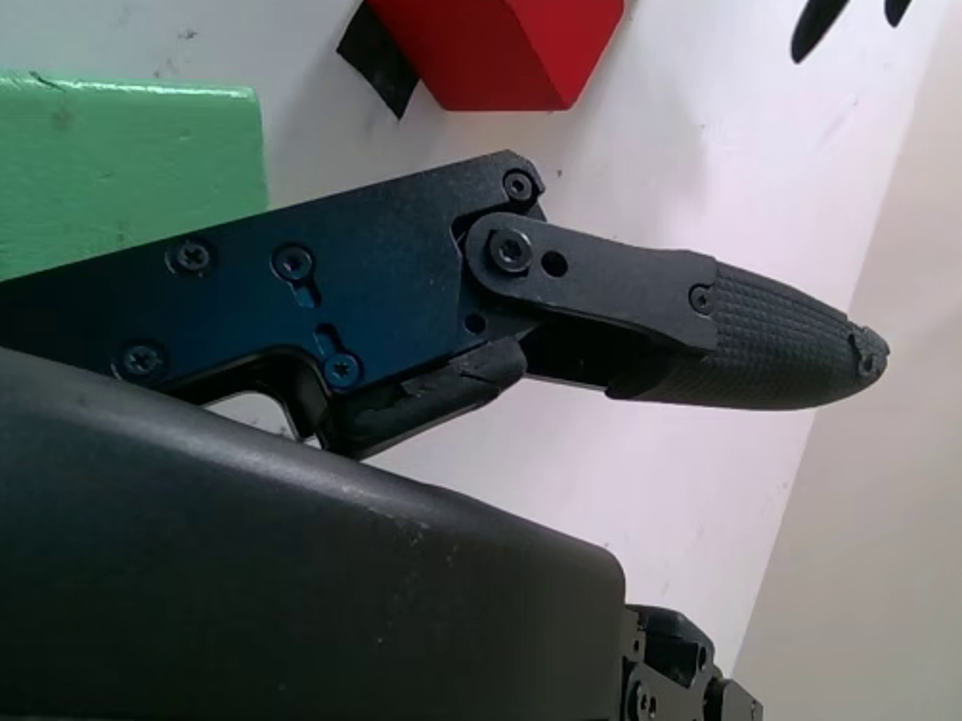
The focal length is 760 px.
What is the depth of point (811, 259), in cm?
57.9
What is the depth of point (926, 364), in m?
0.893
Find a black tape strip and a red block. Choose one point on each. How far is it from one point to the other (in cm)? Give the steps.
Black tape strip: pixel (366, 44), depth ≈ 21.3 cm
Red block: pixel (498, 0), depth ≈ 18.9 cm
Difference across the image ≈ 4.0 cm
Depth difference = 21.3 - 18.9 = 2.4 cm
Distance = √(difference across the image² + depth difference²) = √(4.0² + 2.4²) = 4.7 cm
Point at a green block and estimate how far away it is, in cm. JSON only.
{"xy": [56, 169], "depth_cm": 11.3}
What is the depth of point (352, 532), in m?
0.064
